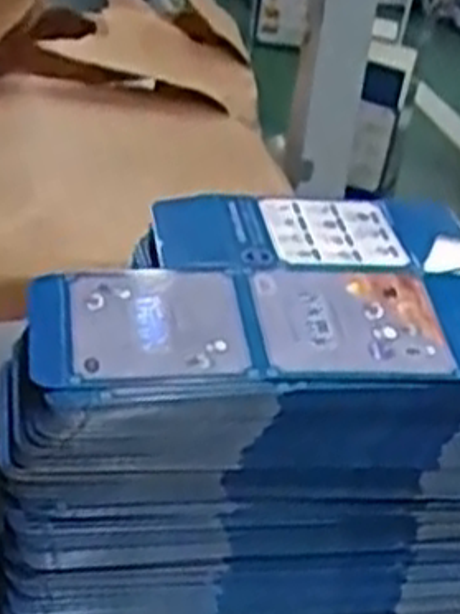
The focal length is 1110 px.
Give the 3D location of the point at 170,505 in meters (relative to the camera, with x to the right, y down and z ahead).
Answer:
(-0.026, 0.086, 0.474)

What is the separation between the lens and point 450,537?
512 mm

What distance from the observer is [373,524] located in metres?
0.501

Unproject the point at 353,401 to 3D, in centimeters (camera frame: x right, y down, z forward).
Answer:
(5.2, 4.0, 46.2)

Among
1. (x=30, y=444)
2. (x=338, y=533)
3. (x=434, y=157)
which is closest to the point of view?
(x=30, y=444)

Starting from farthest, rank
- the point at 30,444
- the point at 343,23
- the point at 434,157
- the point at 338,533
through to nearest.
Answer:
1. the point at 434,157
2. the point at 343,23
3. the point at 338,533
4. the point at 30,444

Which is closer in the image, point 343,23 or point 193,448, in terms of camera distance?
point 193,448

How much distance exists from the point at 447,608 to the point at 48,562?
0.643 feet

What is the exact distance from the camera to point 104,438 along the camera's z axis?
44.7 centimetres

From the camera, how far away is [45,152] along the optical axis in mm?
739

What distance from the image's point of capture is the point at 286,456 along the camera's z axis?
0.471 meters

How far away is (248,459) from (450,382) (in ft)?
0.301

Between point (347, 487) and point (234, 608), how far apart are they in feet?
0.266

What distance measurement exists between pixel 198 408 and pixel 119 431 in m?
0.033

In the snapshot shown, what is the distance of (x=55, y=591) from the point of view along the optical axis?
486 millimetres

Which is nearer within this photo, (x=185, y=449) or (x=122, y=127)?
(x=185, y=449)

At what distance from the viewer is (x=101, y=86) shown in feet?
2.813

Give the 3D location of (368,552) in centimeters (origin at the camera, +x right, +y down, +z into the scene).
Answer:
(6.4, 11.4, 50.8)

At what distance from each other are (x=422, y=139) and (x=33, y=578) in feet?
2.642

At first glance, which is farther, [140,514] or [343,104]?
[343,104]

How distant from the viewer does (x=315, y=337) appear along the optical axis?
0.474 metres

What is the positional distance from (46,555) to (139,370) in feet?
0.322

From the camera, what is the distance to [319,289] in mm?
501
